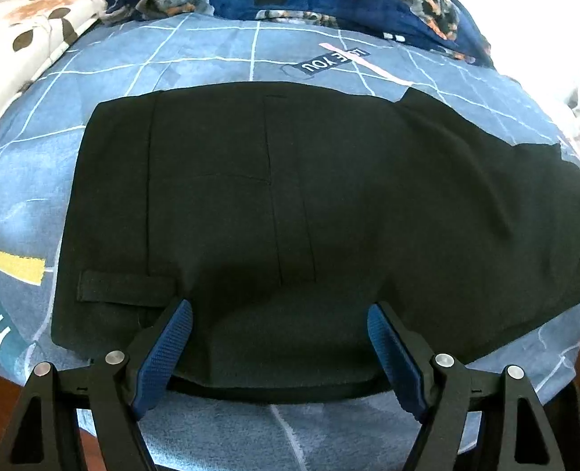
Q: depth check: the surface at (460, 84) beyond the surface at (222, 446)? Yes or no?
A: yes
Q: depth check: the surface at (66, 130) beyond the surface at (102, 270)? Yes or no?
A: yes
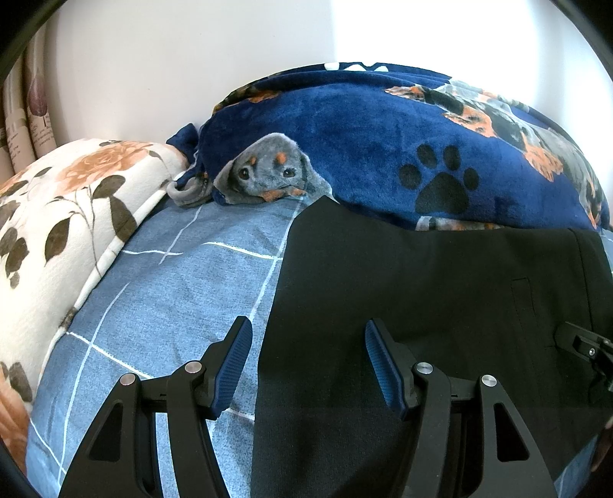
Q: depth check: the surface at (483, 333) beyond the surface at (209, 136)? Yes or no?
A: no
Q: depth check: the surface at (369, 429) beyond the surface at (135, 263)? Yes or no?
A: no
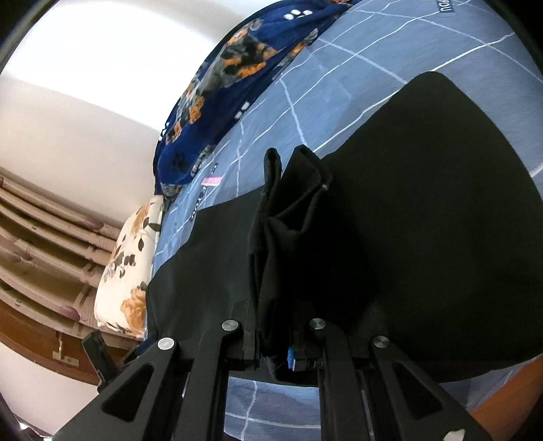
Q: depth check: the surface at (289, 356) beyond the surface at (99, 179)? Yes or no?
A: no
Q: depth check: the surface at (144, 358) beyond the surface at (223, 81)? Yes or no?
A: no
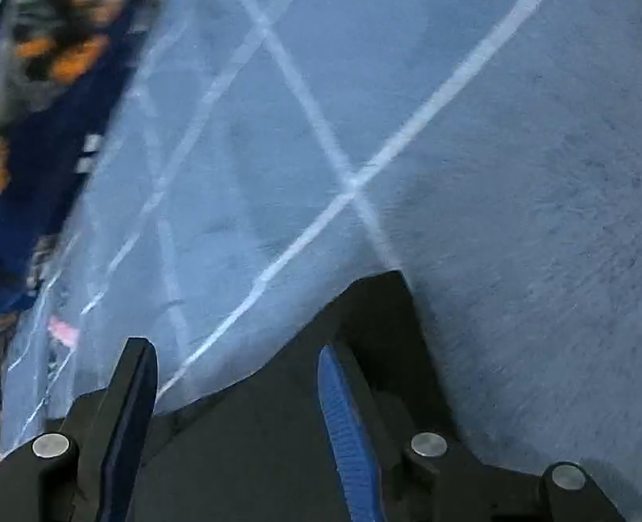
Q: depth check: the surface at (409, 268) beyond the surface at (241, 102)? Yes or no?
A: no
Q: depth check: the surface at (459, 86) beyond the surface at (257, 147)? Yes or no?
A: no
